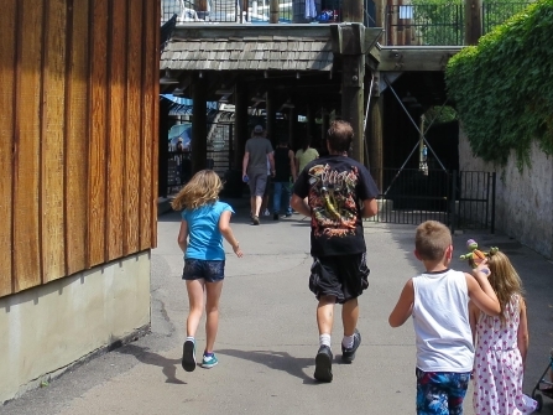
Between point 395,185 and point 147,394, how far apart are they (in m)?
14.2

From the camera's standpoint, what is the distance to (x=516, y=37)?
1298 cm

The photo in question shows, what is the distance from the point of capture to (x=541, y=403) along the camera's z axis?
5.71 meters

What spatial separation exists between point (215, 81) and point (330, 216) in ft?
51.9

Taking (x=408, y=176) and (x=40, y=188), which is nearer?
(x=40, y=188)

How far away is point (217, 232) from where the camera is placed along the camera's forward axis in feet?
22.0

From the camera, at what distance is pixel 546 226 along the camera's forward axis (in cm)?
1268

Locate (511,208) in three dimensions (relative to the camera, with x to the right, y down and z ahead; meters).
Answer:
(4.00, 0.03, 15.47)

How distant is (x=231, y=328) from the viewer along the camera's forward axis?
823 cm

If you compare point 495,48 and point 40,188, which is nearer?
point 40,188

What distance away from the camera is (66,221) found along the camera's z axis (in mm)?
6252

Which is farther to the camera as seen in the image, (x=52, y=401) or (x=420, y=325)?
(x=52, y=401)

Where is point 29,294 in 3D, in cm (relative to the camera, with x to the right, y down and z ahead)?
(-149, 51, 590)

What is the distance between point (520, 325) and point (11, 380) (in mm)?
3013

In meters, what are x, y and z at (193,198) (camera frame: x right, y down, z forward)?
(-0.59, -0.07, 6.76)

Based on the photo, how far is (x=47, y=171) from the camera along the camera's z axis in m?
5.94

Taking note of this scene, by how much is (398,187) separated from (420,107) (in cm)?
1136

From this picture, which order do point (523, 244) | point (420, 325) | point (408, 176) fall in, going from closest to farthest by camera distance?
point (420, 325) < point (523, 244) < point (408, 176)

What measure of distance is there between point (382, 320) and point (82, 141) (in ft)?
11.2

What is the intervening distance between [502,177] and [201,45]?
21.1 feet

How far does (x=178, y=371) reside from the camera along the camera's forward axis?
6.76 metres

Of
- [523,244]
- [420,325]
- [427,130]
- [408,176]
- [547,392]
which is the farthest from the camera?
[427,130]

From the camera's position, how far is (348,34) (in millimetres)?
17477
